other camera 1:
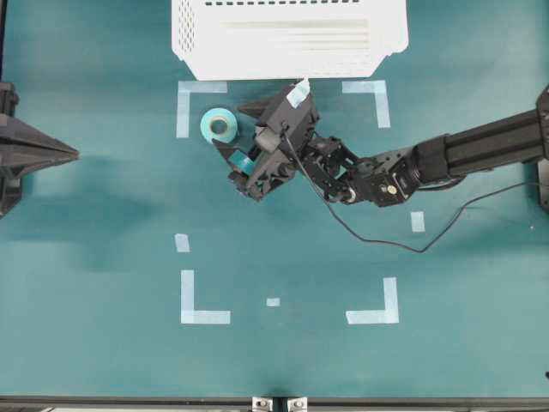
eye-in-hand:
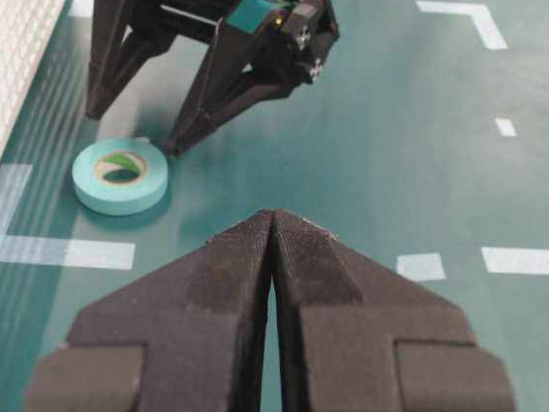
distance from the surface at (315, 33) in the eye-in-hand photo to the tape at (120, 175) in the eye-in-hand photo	13.7 centimeters
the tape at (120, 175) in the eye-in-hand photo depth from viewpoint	36.2 centimeters
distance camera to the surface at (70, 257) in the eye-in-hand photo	31.8 centimeters
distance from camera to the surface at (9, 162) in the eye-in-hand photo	35.9 centimeters
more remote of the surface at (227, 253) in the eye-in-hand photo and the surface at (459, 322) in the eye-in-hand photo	The surface at (227, 253) in the eye-in-hand photo
